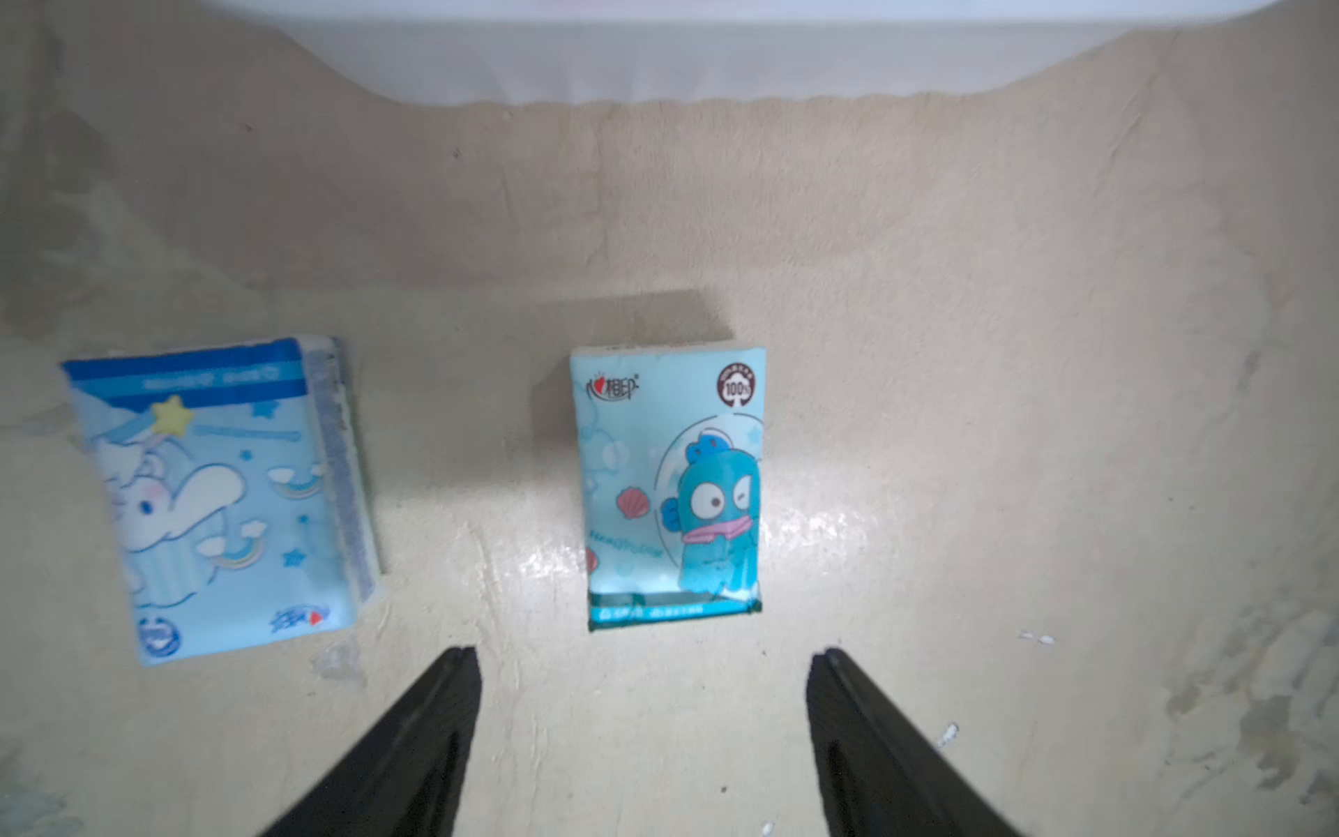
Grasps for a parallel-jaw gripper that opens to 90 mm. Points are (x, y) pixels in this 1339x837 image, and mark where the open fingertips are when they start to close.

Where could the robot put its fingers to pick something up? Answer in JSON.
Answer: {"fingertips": [[546, 476], [777, 462]]}

